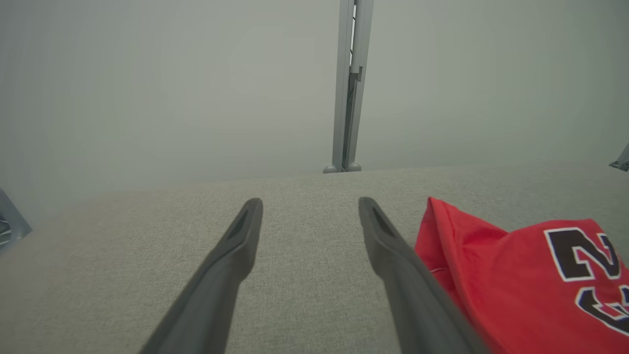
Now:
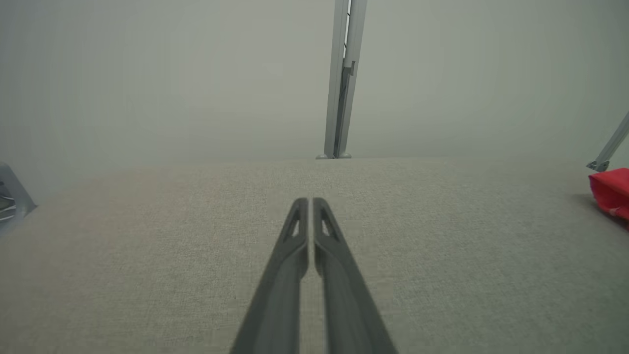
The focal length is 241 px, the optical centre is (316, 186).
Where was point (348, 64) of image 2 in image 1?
[355, 69]
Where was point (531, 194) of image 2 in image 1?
[574, 205]
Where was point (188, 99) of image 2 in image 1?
[187, 113]
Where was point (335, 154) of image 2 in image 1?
[344, 165]
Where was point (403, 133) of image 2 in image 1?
[415, 140]
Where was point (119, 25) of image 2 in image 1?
[112, 38]
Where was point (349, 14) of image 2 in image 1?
[354, 17]
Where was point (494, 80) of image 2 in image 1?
[510, 81]
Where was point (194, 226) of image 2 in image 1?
[192, 264]
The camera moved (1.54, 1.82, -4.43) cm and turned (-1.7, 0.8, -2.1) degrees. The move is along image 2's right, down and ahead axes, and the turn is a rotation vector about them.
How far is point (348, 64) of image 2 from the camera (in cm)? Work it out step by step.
Match in image 1: (355, 69)
Lens distortion: small
Without the rotation = (355, 69) rotated by (1.7, -0.8, 2.1) degrees = (357, 62)
Parallax in x = 357 - 348 = 9 px, too small to triangulate
Estimated depth ≈ 63.7 cm
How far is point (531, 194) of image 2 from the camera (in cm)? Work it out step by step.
Match in image 1: (574, 205)
Lens distortion: too large to triangulate
Estimated depth ≈ 37.9 cm
